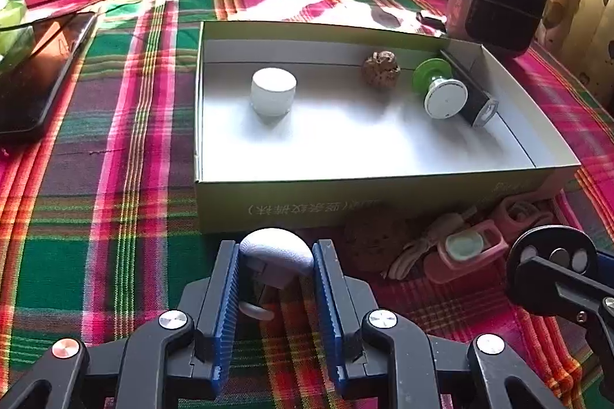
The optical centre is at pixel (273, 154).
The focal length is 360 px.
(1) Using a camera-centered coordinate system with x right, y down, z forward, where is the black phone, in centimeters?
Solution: (-17.6, -3.4, 19.1)
